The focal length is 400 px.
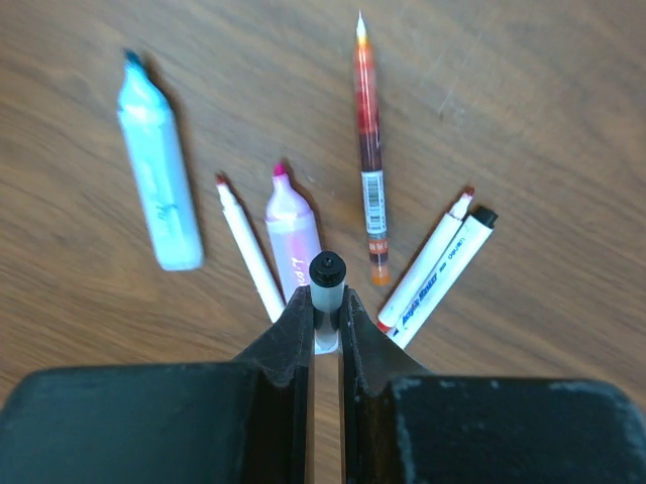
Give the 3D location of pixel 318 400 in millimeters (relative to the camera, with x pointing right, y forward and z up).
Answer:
(-8, 245, -94)

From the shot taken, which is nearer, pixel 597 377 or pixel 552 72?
pixel 552 72

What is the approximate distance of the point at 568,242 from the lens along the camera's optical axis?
0.645ft

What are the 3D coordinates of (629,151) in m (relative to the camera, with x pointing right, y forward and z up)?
(0.136, 0.178, 0.044)

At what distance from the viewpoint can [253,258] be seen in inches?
8.03

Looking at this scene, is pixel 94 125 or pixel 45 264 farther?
pixel 45 264

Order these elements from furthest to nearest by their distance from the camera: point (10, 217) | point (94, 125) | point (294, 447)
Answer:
point (10, 217) > point (94, 125) > point (294, 447)

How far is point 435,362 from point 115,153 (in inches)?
8.05

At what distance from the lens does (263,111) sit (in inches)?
7.20

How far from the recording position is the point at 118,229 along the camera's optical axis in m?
0.211

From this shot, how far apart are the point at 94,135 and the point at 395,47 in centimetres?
14.8

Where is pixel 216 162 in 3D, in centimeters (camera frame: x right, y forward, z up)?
(-5.6, 19.3, 4.2)

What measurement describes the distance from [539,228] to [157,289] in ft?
0.674

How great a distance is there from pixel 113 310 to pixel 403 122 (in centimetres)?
19.2

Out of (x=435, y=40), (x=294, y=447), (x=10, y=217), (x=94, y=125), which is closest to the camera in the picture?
(x=294, y=447)

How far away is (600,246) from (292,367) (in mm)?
187

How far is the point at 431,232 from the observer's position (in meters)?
0.199

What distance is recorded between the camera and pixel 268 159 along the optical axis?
0.628 feet

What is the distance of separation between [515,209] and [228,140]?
142 millimetres

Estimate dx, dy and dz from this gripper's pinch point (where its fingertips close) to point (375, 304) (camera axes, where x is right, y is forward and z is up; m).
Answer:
(0.026, 0.068, -0.013)

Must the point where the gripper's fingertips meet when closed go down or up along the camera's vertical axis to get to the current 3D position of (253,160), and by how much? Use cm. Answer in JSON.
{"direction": "up", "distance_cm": 6.0}

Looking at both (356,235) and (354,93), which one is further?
(356,235)

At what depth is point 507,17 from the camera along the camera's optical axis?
0.162 meters

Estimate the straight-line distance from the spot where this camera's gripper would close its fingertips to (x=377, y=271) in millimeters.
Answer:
59

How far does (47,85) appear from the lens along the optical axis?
0.606ft

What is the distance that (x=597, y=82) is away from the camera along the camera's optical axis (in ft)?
0.554

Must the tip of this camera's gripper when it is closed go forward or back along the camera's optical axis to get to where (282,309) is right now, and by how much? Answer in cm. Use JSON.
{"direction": "forward", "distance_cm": 6.4}
